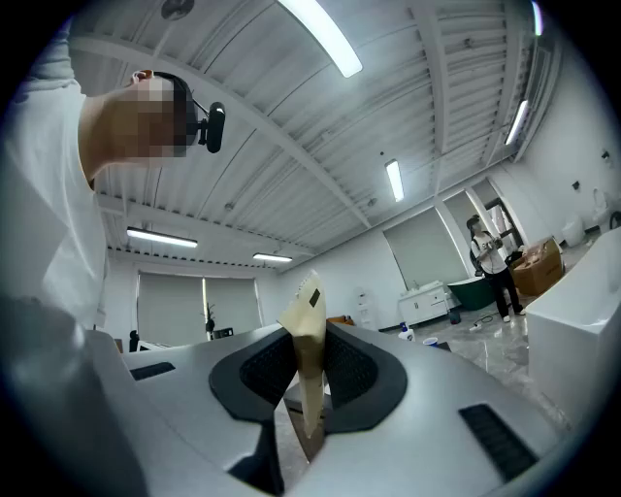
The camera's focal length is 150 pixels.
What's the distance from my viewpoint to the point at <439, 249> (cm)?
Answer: The point at <439, 249> sits about 290.3 cm away.
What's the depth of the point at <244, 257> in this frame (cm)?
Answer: Maybe 395.5 cm.
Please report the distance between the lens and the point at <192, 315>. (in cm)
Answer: That's 293.7 cm.
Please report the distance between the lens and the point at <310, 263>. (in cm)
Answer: 491.2 cm from the camera.
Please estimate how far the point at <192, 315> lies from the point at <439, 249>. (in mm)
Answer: Roughly 6343 mm in a straight line.
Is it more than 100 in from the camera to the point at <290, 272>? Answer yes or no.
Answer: Yes.
